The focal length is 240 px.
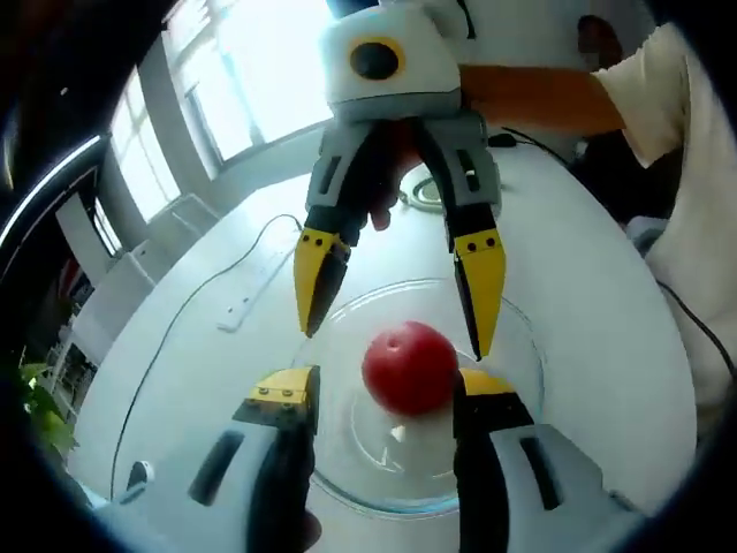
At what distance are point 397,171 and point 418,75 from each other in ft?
0.24

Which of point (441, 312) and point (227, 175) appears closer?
point (441, 312)

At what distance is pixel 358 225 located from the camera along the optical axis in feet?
0.44

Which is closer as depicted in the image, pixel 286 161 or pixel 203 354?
pixel 203 354

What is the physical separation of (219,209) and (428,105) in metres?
2.33

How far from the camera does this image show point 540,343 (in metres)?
0.17

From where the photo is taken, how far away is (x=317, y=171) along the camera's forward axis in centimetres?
13.3

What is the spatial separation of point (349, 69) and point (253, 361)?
0.970 ft

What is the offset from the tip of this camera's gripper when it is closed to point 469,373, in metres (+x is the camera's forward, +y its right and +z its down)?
(-0.022, 0.048, 0.002)

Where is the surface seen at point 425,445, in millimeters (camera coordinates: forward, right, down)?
(140, 37, 133)

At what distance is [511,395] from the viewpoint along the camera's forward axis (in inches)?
2.92

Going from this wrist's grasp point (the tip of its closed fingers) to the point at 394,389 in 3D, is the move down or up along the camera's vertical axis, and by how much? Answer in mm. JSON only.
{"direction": "down", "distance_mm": 30}

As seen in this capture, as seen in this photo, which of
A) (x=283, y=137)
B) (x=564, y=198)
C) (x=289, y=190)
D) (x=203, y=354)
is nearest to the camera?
(x=203, y=354)

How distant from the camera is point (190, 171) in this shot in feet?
5.33

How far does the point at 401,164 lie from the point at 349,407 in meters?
0.20

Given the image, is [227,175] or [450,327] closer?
[450,327]

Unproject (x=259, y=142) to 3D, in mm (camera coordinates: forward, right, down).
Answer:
(1432, -818, -862)

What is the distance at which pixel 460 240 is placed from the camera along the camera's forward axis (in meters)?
0.10

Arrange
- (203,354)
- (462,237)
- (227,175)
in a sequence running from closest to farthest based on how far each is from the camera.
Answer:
(462,237), (203,354), (227,175)

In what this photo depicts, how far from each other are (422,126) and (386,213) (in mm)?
62

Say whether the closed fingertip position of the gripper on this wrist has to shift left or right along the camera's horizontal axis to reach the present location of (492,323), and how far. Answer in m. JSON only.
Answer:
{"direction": "right", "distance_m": 0.053}

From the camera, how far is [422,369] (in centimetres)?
14.1

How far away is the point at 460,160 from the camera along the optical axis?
107 mm

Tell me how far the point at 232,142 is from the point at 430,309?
199.3 centimetres

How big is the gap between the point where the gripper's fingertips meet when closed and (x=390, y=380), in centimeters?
3.2

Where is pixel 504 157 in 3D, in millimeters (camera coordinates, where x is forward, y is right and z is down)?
(534, 343, -282)

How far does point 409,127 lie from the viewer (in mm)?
128
